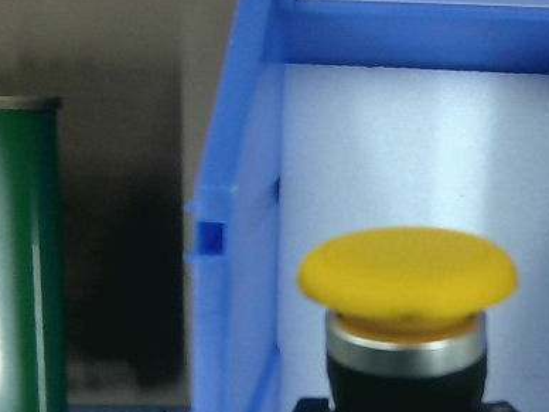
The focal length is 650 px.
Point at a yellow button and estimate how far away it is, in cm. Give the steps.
Position in the image: (406, 279)
Edge pixels: (299, 278), (517, 278)
Size in pixels = 517 - 299 = 218 px
Real size ~ 4.5 cm
Distance from the camera = focal length * real size / size in pixels = 650 * 4.5 / 218 = 13.4 cm
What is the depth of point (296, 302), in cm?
31.6
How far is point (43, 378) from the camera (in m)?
0.278
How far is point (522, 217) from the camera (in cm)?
31.0
